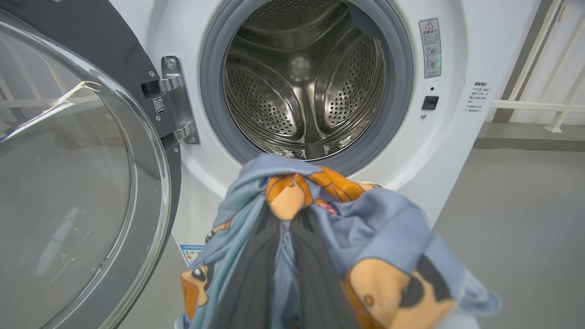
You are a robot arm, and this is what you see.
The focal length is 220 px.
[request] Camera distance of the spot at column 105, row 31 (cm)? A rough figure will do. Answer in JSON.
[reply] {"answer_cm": 21}
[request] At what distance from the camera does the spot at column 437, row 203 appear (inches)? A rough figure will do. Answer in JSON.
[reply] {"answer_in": 17}
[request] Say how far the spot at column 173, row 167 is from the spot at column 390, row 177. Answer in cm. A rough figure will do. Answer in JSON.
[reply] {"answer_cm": 36}
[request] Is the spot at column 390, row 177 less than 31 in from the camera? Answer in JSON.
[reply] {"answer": true}
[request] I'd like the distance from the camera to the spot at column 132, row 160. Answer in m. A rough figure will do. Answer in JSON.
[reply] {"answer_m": 0.24}
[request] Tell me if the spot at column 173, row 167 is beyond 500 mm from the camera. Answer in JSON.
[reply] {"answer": false}
